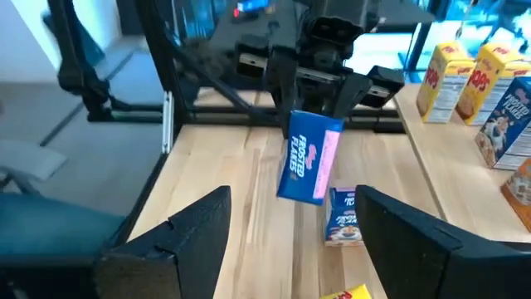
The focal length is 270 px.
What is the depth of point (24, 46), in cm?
241.0
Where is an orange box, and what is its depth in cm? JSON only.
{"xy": [517, 186], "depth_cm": 35.9}
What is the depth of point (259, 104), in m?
0.79
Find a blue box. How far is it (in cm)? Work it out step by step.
Position in the image: (504, 135)
Opposite edges: (503, 95), (503, 169)
Apparent span = 169 - 95 = 74 px
Actual span ≈ 11.1 cm
Distance = focal length * actual span / apparent span = 270 * 11.1 / 74 = 40.5 cm
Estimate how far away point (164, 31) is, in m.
0.58
